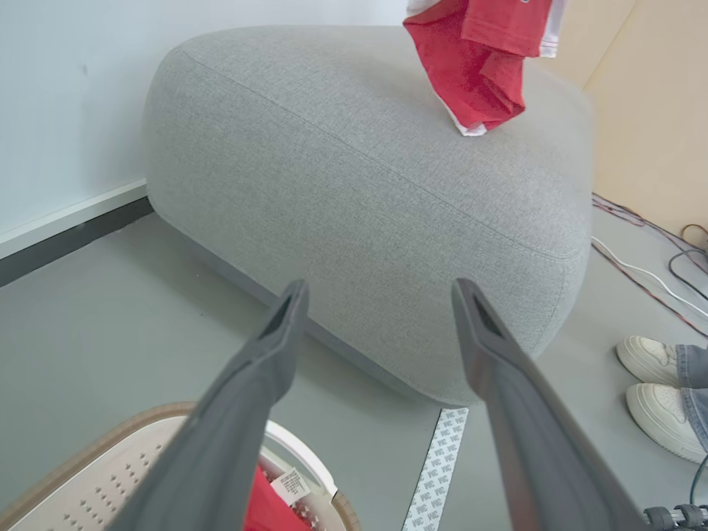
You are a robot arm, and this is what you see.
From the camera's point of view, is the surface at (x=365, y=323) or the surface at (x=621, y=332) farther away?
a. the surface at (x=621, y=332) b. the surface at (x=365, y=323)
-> a. the surface at (x=621, y=332)
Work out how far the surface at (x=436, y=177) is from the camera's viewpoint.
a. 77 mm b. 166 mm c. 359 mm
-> c. 359 mm
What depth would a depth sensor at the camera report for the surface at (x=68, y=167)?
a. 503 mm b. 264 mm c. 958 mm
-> a. 503 mm
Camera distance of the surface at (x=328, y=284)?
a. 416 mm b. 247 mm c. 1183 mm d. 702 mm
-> a. 416 mm
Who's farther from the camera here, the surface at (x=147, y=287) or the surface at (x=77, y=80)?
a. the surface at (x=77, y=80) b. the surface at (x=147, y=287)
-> b. the surface at (x=147, y=287)
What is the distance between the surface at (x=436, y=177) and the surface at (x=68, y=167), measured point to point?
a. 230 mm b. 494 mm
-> b. 494 mm
